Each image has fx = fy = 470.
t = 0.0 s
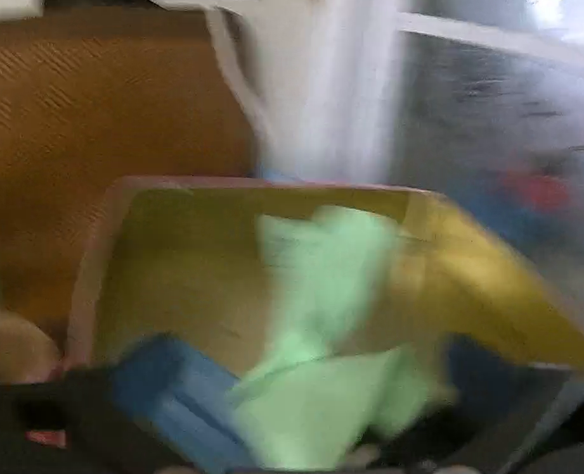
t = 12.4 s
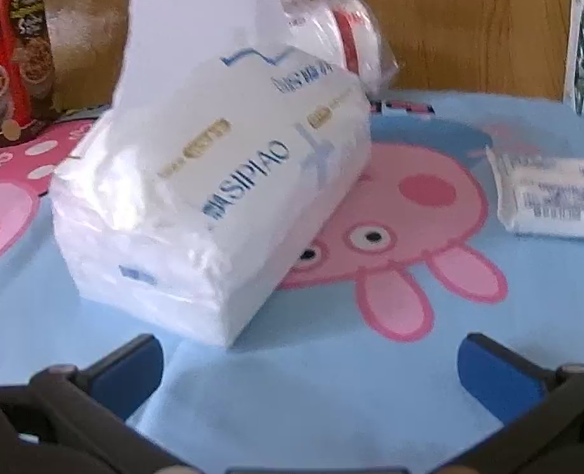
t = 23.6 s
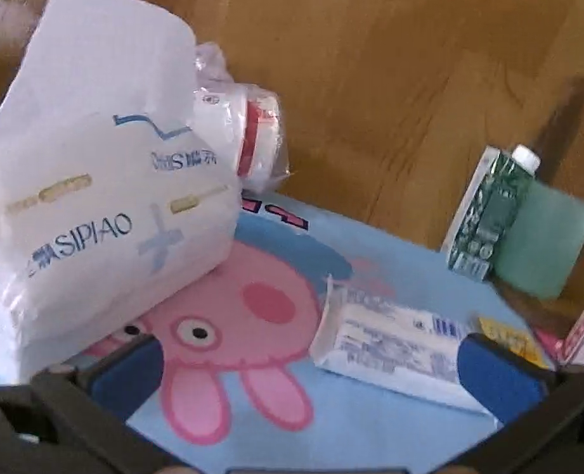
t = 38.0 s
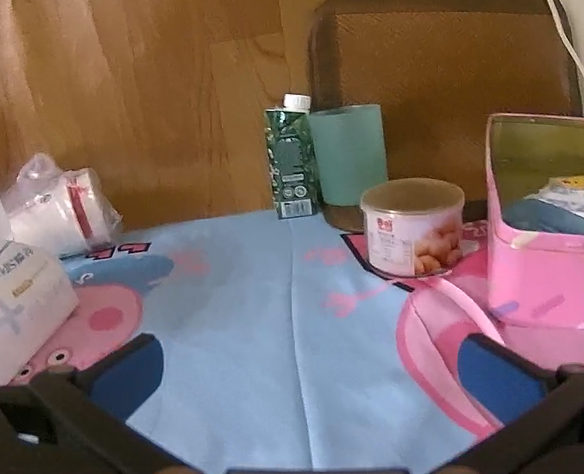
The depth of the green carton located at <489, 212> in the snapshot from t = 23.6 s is 40.8 cm.
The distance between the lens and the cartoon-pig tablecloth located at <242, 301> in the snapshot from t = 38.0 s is 36.4 cm.
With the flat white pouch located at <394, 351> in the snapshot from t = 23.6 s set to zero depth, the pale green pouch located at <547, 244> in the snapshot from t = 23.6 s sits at 17.4 cm.
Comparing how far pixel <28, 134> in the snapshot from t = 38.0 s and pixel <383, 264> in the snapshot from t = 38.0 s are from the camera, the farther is pixel <28, 134> in the snapshot from t = 38.0 s.
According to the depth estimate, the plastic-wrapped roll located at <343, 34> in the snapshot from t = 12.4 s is 33.5 cm from the camera.
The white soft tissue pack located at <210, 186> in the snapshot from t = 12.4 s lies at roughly 16.0 cm from the camera.
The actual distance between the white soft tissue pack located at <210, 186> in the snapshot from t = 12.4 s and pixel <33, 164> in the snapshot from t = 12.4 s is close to 24.7 cm.
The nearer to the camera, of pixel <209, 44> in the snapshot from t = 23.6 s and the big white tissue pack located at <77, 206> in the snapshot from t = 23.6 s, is the big white tissue pack located at <77, 206> in the snapshot from t = 23.6 s.
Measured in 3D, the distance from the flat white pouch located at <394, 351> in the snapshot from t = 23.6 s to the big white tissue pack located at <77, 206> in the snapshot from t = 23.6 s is 16.2 cm.
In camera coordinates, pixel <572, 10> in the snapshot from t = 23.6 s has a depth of 37.9 cm.
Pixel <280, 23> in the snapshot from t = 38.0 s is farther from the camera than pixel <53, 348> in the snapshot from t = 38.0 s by 17.8 cm.
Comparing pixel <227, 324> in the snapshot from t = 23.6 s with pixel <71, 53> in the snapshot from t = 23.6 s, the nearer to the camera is pixel <71, 53> in the snapshot from t = 23.6 s.
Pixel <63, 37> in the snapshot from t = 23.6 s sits 12.1 cm from the camera.
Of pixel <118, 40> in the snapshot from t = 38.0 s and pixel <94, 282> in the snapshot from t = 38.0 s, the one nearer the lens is pixel <94, 282> in the snapshot from t = 38.0 s.
